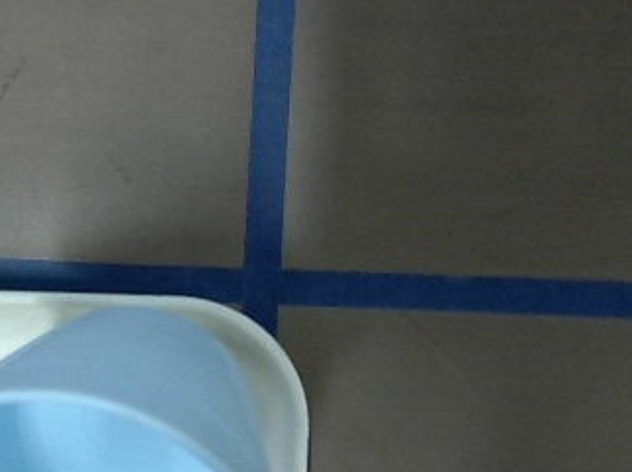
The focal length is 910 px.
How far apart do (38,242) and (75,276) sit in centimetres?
1.3

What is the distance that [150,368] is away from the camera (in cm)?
16.6

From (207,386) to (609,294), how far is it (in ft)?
0.419

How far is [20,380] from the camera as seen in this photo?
146mm

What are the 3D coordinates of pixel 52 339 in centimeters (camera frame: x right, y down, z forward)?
(-5.6, 2.2, 19.0)

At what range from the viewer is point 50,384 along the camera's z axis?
141 mm

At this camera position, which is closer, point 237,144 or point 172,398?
point 172,398

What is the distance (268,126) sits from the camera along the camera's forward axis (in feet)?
0.793

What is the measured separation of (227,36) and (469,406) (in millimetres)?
120

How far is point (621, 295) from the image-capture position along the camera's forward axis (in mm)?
255

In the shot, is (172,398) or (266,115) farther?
(266,115)

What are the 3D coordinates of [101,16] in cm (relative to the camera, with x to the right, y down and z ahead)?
(-5.6, -5.7, 23.4)

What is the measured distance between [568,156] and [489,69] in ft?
0.102

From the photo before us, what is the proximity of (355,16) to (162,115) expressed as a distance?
5.6 cm

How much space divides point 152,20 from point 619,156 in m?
0.128

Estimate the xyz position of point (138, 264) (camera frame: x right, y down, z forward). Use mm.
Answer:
(-48, 8, 243)

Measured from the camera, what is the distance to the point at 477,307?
253mm

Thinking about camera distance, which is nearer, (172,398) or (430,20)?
(172,398)

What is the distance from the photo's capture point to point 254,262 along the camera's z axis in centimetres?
24.6

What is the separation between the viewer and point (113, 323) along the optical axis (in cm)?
20.4

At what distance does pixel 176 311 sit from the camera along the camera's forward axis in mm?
236

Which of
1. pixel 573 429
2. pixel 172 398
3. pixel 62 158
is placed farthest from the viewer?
pixel 573 429

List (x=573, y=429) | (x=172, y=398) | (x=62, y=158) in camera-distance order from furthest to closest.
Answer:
(x=573, y=429)
(x=62, y=158)
(x=172, y=398)
